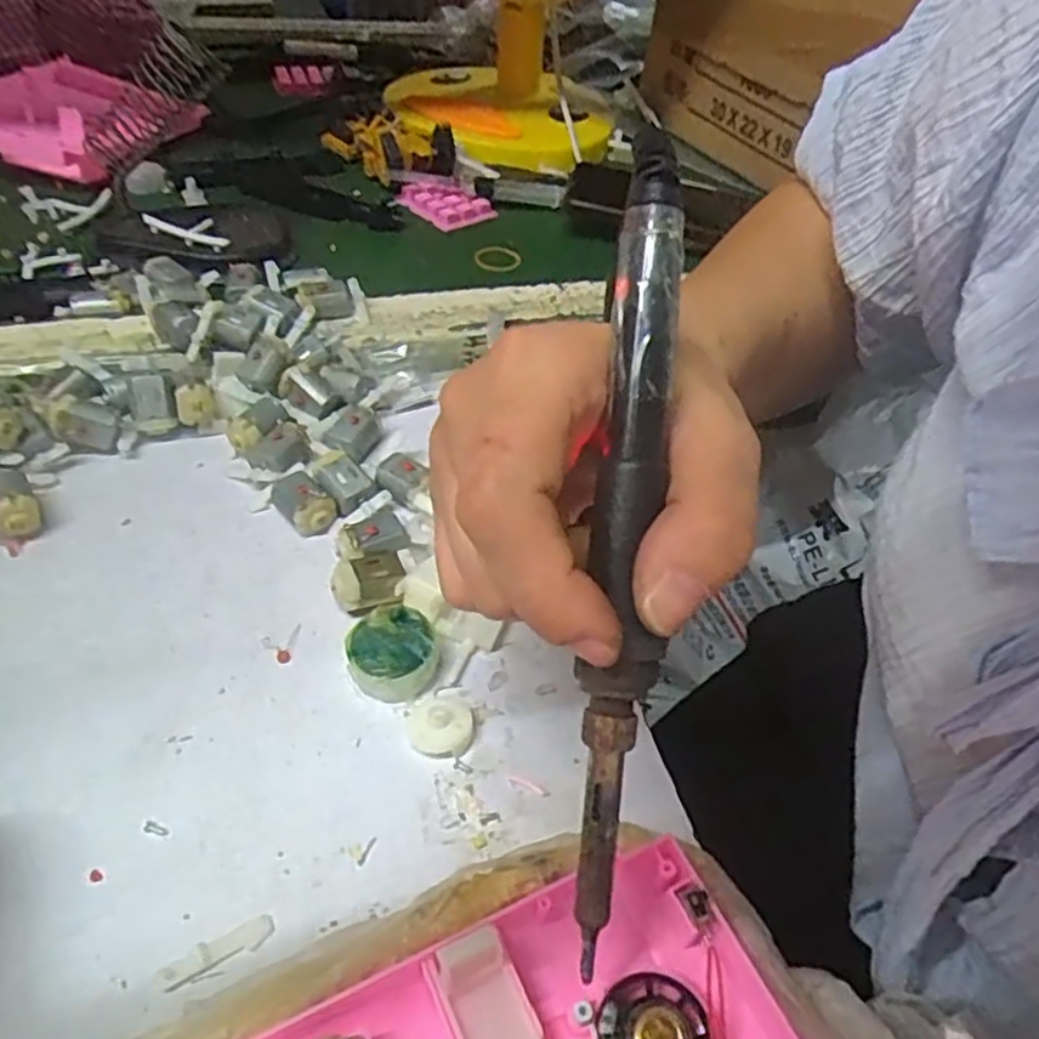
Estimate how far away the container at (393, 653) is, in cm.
29.4
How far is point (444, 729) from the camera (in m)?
0.278
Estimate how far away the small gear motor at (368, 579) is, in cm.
31.4
